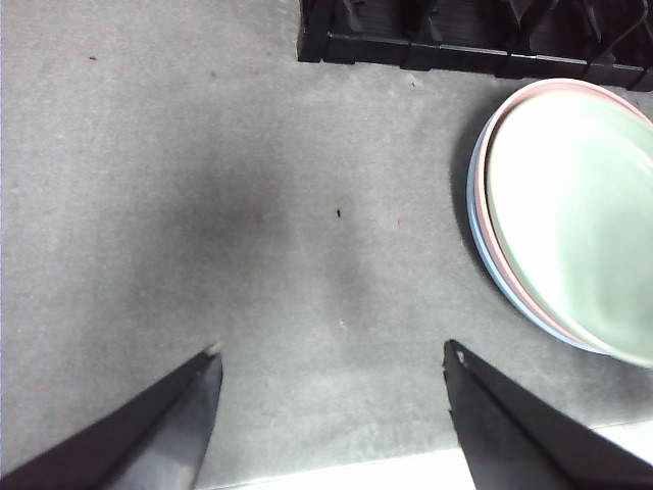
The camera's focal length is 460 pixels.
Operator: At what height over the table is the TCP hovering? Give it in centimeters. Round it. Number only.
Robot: 16
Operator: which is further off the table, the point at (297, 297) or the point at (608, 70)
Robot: point at (608, 70)
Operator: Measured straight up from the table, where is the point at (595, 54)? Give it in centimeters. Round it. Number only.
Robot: 3
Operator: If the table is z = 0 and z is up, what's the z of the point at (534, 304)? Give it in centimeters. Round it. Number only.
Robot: 3
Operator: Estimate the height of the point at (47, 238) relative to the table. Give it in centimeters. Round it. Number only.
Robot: 0
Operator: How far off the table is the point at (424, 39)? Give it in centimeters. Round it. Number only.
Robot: 2
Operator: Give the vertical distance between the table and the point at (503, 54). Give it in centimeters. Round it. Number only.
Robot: 2
